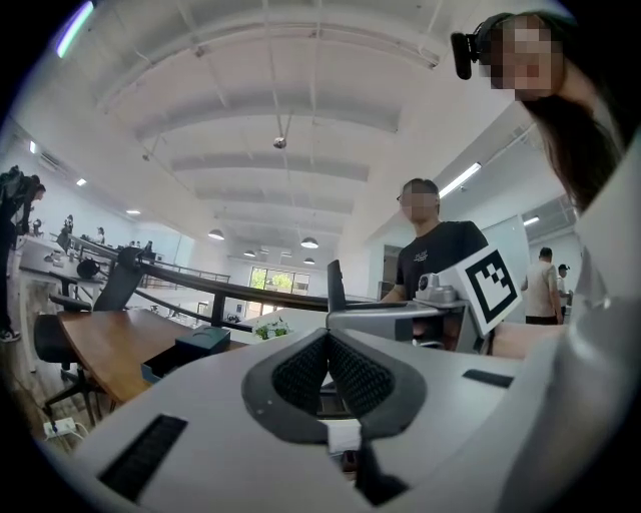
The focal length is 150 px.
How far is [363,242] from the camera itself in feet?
11.02

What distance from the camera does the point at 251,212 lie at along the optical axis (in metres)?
4.81

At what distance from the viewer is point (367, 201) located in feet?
10.42

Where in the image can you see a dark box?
[190, 348]

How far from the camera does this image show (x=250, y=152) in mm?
2800

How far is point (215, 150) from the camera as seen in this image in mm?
2604

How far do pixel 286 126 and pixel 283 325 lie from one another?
108.64 inches

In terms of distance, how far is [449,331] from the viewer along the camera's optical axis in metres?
0.11

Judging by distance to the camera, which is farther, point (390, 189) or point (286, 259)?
point (286, 259)

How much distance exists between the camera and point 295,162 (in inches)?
118.21

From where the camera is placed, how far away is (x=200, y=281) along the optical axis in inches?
28.23

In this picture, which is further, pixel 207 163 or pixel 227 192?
pixel 227 192

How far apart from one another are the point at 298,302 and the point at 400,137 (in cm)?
263.5

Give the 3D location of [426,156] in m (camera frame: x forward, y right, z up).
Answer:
(1.296, 1.143, 1.104)

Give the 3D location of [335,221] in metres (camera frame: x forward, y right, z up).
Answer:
(4.848, 0.415, 1.139)

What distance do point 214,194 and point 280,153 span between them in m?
2.76

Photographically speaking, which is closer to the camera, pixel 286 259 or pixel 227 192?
pixel 227 192

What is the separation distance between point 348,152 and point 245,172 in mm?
2515
